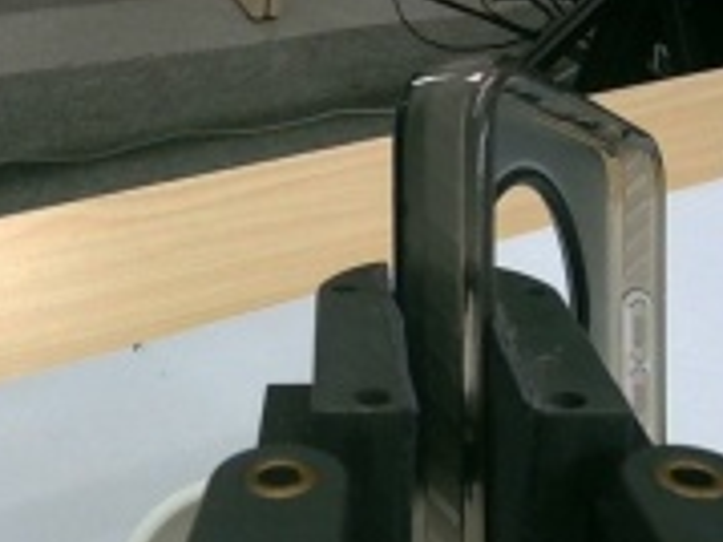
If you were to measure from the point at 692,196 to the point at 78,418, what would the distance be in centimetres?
28.1

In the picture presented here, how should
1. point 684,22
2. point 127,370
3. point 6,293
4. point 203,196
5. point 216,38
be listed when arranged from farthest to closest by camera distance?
point 216,38 → point 684,22 → point 203,196 → point 6,293 → point 127,370

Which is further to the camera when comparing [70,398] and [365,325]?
[70,398]

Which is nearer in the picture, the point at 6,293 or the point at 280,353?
the point at 280,353

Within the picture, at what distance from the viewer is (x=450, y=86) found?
0.10 meters

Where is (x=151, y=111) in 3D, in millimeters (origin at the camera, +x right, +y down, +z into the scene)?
(-359, -273, 1501)

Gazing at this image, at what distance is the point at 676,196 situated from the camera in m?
0.40

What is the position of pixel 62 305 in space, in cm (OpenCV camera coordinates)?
(-11.0, 1.3, 32.3)

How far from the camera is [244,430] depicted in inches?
10.75

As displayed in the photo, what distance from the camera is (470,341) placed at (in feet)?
0.31

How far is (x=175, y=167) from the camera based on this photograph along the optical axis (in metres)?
1.40

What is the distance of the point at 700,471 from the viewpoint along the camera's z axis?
2.81 inches

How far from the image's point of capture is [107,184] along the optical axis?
1353mm

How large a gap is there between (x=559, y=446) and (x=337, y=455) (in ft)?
0.07

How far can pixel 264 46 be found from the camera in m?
1.70

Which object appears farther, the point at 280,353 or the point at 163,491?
the point at 280,353

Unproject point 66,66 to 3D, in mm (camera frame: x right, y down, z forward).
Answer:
(-523, -361, 1554)

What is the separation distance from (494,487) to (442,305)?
20 millimetres

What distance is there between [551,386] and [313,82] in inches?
62.82

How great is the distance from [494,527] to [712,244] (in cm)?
32.0

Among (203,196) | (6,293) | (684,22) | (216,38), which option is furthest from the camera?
(216,38)

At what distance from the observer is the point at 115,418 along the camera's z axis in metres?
0.27

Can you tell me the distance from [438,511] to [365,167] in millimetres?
325
